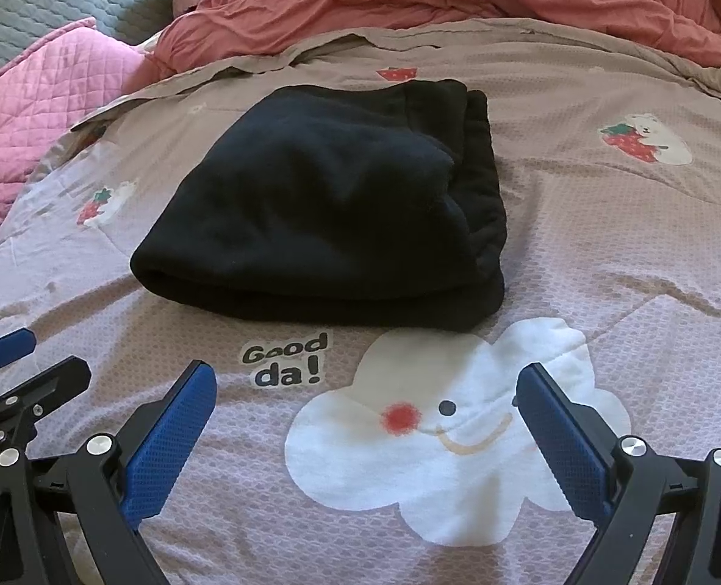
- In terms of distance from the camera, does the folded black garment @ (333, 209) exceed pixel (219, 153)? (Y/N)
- N
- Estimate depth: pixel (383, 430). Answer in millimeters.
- 148 millimeters
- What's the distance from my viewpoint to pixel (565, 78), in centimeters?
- 33.7 centimeters
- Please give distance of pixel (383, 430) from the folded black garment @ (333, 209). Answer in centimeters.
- 10.7 centimeters
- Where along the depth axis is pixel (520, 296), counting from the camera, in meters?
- 0.173 meters
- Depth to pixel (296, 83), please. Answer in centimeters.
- 45.5 centimeters
